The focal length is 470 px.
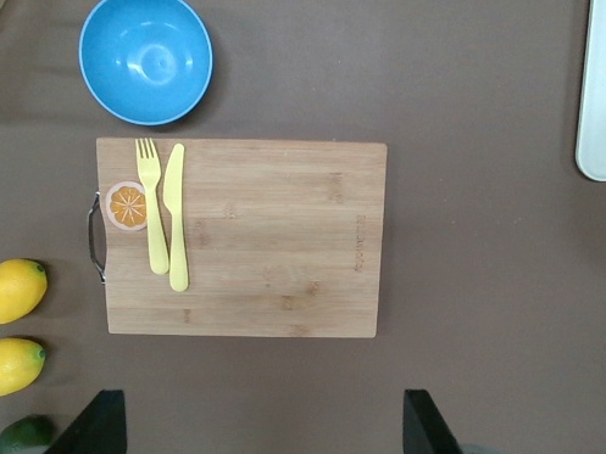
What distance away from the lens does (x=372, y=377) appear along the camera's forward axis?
0.613m

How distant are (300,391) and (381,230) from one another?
0.775 ft

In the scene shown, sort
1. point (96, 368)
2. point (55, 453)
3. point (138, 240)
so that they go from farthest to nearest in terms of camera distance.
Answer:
1. point (96, 368)
2. point (138, 240)
3. point (55, 453)

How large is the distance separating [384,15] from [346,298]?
33.0 centimetres

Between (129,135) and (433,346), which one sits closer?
(129,135)

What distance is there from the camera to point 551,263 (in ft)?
1.930

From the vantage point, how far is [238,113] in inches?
21.22

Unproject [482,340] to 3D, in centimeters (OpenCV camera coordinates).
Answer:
(22.9, 14.5, 60.7)

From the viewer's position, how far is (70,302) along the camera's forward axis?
581 millimetres

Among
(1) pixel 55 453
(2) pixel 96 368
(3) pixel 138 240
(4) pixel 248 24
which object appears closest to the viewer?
(1) pixel 55 453

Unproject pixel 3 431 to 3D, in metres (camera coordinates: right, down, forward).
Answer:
(-0.396, 0.270, 0.615)

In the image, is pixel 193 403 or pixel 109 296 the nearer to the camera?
pixel 109 296

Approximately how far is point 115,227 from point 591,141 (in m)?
0.567

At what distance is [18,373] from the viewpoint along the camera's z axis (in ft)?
1.778

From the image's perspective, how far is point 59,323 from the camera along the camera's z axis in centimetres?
58.7

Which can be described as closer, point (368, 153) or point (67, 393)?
point (368, 153)

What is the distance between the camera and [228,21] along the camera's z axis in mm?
517

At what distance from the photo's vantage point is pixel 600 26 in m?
0.529

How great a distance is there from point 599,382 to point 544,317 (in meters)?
0.125

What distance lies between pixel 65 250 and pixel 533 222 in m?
0.570

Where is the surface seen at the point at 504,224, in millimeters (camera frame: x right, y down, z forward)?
(244, -3, 576)

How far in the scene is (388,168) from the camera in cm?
55.7

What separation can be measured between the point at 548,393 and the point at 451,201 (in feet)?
0.970
